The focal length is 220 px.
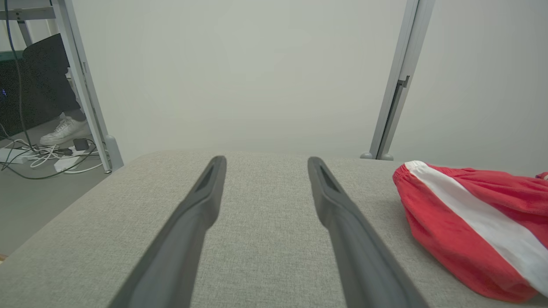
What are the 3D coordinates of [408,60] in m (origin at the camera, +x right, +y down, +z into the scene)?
(0.387, -0.269, 0.598)

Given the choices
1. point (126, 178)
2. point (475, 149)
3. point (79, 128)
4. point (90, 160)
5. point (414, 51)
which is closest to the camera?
point (126, 178)

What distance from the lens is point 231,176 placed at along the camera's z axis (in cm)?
37.4

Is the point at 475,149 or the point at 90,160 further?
the point at 90,160

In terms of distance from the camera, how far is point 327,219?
82 millimetres

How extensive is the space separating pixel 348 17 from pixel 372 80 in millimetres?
189

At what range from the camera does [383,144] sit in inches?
28.79

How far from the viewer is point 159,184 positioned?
0.356 m

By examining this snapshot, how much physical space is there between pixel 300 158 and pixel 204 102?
16.90 inches

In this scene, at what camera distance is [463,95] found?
2.041 ft

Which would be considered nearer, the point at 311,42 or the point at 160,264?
the point at 160,264

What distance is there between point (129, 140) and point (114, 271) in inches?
29.17

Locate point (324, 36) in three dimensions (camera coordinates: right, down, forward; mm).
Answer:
(143, -330, 588)

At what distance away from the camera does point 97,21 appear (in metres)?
0.621

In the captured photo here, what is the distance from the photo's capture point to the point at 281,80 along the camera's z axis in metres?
0.656

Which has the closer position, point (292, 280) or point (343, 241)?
point (343, 241)

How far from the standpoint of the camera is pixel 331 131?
0.718 metres

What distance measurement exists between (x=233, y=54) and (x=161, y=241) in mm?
664

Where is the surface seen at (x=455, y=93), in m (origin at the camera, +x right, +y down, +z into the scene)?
(0.543, -0.183, 0.621)

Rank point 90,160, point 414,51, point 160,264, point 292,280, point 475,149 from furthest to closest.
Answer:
point 90,160
point 475,149
point 414,51
point 292,280
point 160,264

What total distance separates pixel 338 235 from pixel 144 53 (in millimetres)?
804

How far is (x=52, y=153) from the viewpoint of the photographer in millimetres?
1097

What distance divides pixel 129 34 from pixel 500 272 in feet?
3.027
